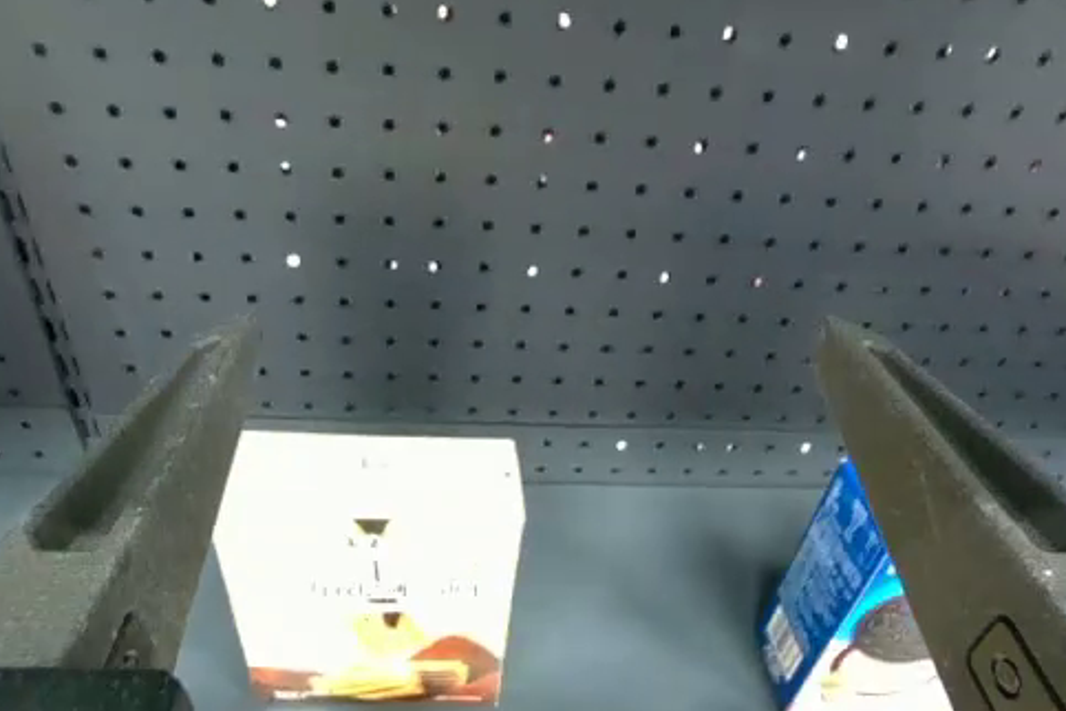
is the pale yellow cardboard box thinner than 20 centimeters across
yes
